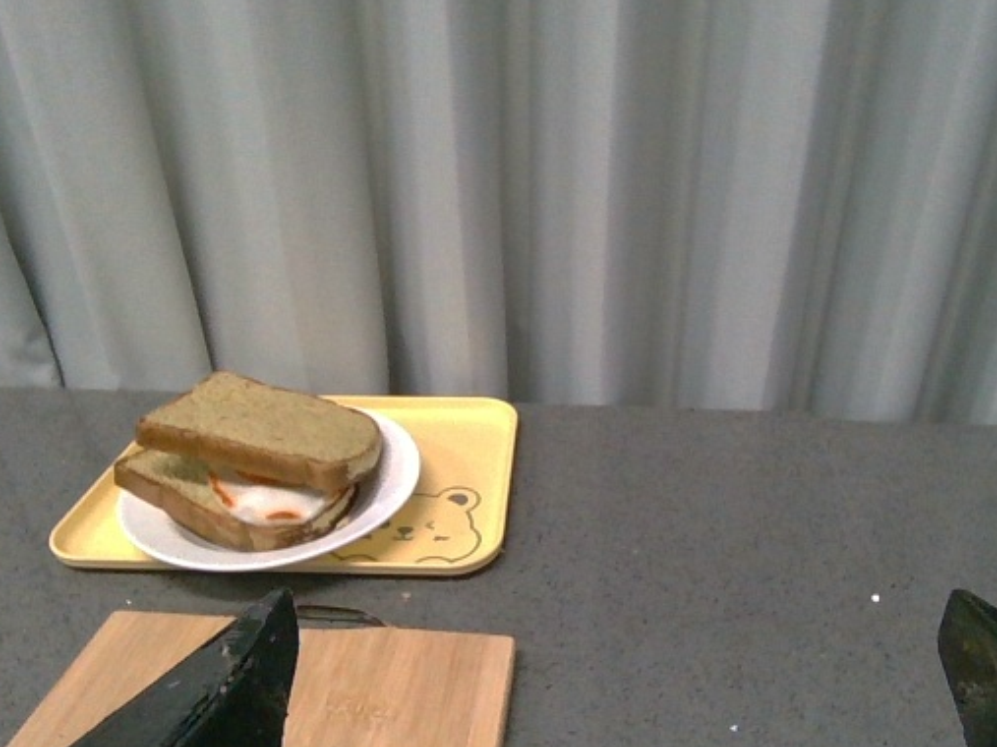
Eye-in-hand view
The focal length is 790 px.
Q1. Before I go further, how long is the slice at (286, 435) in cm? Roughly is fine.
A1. 15

